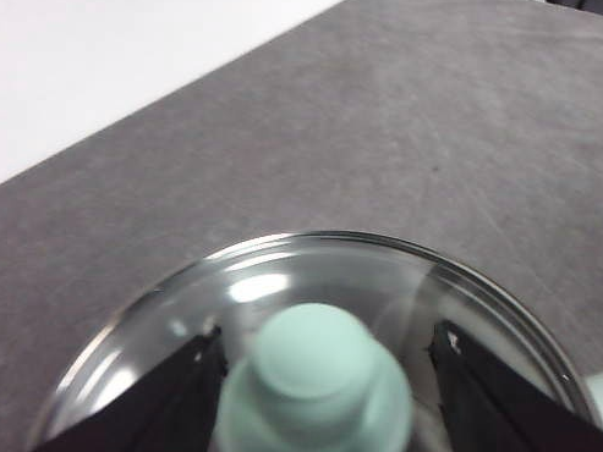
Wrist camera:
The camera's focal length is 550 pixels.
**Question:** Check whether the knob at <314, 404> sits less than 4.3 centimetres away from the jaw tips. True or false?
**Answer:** True.

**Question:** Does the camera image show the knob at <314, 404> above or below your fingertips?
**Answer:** Below.

